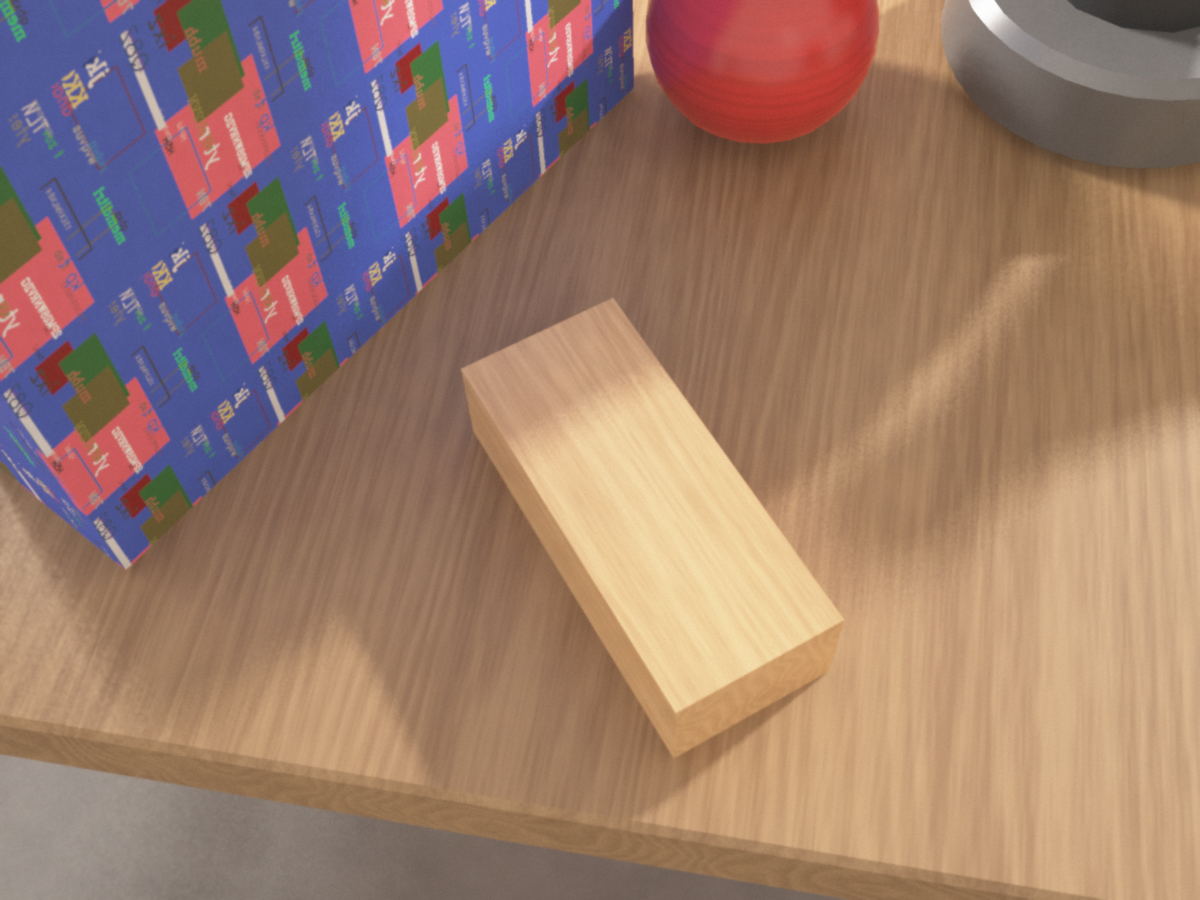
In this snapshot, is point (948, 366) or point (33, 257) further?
point (948, 366)

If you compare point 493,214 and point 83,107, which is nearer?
point 83,107

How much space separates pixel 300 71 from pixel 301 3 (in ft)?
0.053

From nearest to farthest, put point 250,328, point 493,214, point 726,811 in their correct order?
point 726,811
point 250,328
point 493,214

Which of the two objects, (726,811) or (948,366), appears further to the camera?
(948,366)

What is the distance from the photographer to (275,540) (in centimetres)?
35.9

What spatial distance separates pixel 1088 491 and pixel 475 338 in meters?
0.167

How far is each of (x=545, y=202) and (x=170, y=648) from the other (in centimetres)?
16.6

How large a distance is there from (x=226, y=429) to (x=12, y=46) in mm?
131

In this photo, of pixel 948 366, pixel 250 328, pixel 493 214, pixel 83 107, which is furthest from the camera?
pixel 493 214

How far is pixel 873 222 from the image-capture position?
1.337 ft

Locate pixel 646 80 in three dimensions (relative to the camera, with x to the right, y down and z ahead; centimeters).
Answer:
(1.4, -11.5, 44.0)

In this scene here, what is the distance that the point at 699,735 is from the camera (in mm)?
323

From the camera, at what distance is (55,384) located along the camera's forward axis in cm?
29.8

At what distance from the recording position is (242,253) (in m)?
0.325

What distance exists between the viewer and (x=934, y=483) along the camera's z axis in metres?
0.362

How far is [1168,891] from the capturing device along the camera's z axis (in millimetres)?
308

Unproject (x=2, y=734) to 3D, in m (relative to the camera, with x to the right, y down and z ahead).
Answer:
(-0.146, 0.069, 0.345)

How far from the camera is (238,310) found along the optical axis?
0.336 metres

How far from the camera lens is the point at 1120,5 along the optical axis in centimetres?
39.1

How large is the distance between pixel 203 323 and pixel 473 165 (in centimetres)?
9.5

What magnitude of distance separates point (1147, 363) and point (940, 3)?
0.479 ft

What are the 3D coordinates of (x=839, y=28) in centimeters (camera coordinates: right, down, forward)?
(6.4, -11.3, 38.1)
